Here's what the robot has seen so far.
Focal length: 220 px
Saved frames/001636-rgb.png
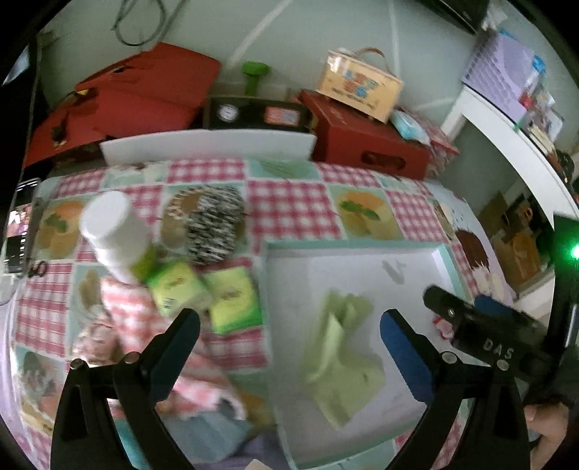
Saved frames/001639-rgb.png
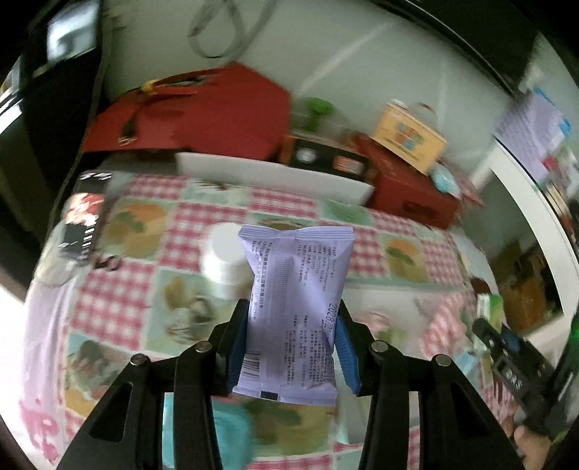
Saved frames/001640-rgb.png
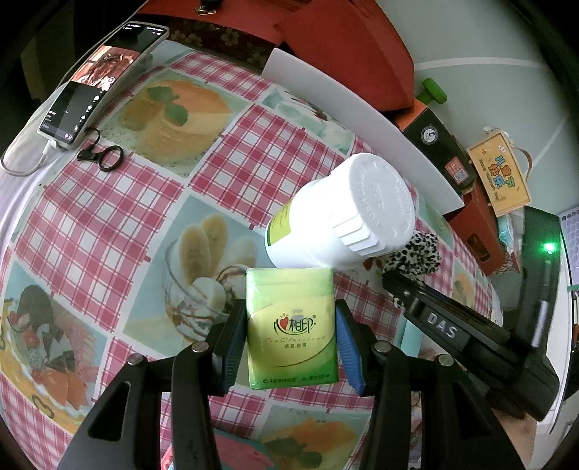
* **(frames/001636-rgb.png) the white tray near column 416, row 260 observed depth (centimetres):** 30.3
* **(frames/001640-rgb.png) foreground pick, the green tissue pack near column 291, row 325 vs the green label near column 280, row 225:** green tissue pack
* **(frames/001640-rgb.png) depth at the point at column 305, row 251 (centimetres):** 12.0
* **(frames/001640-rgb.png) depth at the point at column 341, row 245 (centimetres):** 10.2
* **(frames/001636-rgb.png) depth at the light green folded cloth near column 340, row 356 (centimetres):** 18.8
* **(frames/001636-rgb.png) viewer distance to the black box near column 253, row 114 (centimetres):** 32.0
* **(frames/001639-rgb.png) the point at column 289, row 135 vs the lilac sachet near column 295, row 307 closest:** lilac sachet near column 295, row 307
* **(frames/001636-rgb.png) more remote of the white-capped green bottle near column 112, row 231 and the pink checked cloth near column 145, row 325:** pink checked cloth
